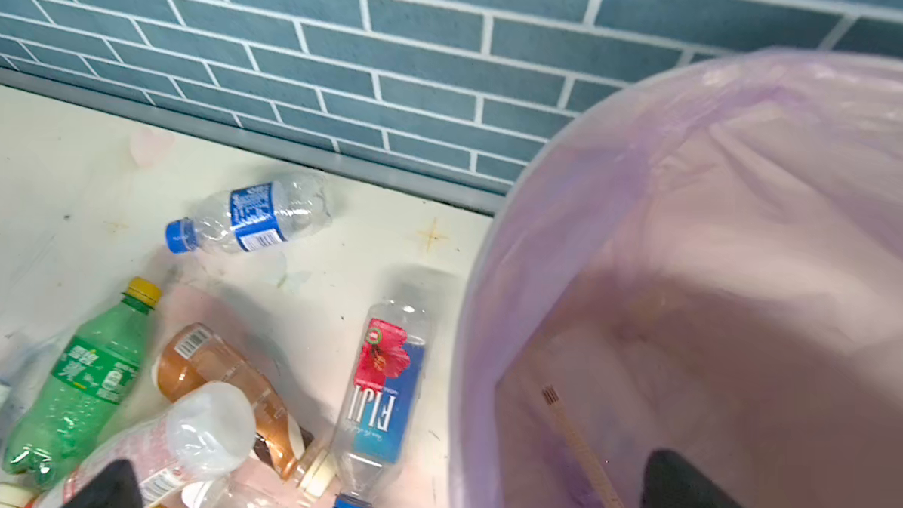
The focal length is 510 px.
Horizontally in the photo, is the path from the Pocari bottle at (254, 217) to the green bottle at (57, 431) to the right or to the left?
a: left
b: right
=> a
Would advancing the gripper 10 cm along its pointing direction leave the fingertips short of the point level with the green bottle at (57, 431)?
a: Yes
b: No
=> a
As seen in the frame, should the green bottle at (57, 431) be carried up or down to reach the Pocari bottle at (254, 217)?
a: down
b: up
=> b
